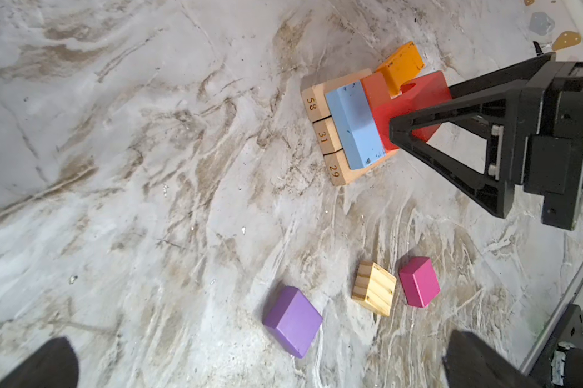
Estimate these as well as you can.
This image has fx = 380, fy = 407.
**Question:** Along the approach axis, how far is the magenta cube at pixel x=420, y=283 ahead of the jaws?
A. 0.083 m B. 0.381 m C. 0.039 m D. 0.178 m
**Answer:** D

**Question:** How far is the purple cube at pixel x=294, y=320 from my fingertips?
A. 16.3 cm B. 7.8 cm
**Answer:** A

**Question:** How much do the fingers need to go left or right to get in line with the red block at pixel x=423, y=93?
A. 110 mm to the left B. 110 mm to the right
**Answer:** B

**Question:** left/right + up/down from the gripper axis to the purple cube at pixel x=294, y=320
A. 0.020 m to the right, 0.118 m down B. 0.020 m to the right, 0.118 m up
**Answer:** A

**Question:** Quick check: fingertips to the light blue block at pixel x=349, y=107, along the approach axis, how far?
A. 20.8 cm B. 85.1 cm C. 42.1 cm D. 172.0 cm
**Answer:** A

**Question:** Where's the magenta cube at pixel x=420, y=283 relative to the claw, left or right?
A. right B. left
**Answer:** A

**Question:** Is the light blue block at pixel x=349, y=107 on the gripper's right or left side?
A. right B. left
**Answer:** A

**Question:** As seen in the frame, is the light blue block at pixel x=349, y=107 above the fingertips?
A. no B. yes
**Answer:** B

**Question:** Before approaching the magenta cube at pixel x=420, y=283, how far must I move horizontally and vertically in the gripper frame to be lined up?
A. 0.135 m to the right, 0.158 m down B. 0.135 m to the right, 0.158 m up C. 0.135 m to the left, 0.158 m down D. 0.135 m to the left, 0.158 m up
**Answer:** A

